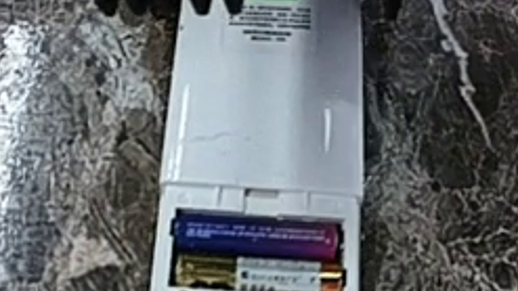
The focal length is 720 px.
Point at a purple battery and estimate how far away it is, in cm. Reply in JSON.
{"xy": [198, 233], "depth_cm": 18.5}
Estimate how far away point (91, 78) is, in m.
0.220
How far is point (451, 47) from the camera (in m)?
0.225
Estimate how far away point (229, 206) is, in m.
0.187
